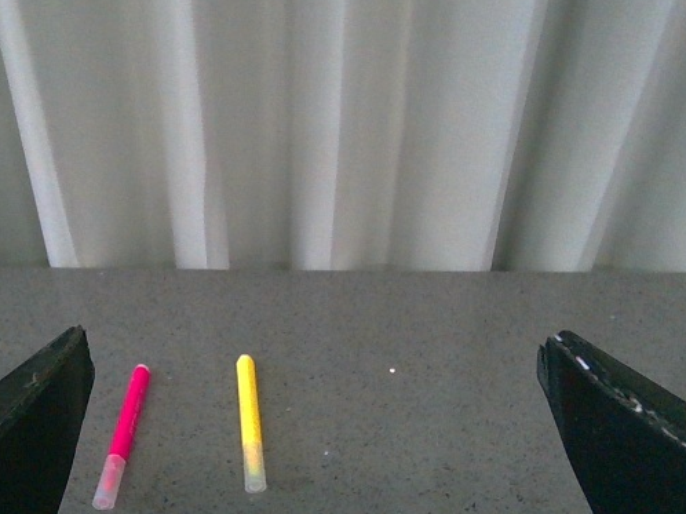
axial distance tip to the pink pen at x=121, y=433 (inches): 8.4
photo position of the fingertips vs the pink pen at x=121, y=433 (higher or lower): higher
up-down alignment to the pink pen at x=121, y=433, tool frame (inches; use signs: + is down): 11.4
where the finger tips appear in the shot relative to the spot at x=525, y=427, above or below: above
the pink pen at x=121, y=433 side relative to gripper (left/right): left
